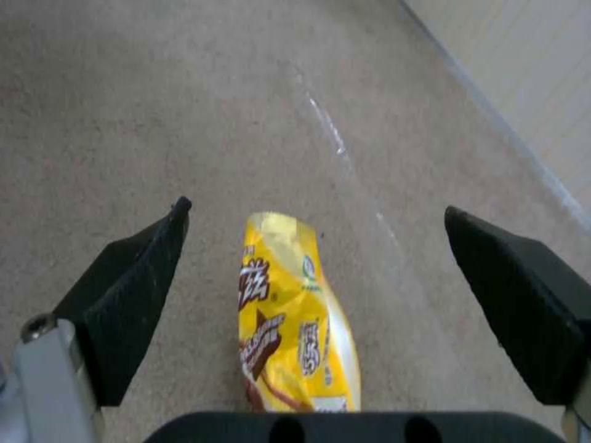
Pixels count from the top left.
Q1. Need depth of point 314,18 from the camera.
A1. around 464 mm

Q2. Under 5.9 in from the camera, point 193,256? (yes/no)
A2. no

